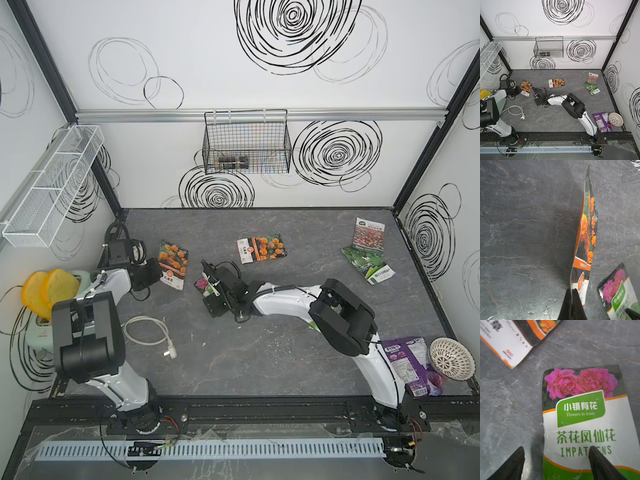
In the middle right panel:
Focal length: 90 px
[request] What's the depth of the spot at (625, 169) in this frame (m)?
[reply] 0.248
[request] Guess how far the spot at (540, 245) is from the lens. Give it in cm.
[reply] 15.0
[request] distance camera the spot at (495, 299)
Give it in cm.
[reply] 12.7
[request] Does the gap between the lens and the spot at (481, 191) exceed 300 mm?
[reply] nope
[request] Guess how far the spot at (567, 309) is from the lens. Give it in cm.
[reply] 6.4
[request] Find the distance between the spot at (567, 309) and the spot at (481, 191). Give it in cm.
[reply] 16.5
